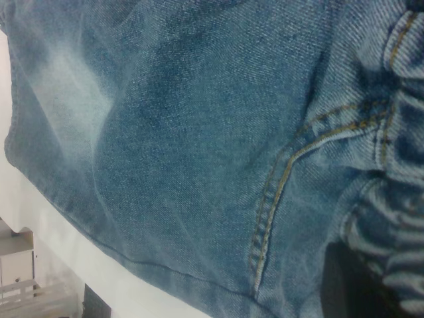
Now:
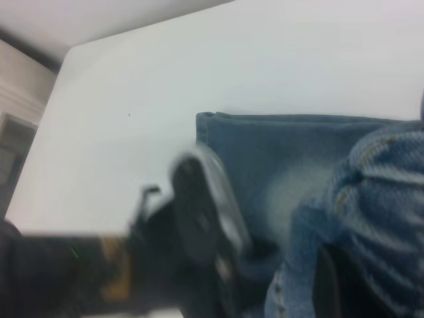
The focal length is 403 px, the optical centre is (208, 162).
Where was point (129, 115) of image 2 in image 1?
out of view
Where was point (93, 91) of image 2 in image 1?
out of view
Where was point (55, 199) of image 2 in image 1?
out of view
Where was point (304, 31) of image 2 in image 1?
out of view
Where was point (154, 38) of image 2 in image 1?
out of view
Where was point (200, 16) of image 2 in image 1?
out of view
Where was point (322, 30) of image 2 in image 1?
out of view
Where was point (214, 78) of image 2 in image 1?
out of view
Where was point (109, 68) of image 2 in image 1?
out of view
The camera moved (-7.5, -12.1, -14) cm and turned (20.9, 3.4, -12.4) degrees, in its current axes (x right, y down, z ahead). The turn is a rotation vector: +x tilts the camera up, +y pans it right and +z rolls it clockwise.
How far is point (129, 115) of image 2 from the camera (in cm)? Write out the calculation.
In image 1: out of view, so can't triangulate
Depth by eye: about 68.2 cm
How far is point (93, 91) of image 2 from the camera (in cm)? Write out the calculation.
In image 1: out of view, so can't triangulate
Depth by eye: about 80.9 cm
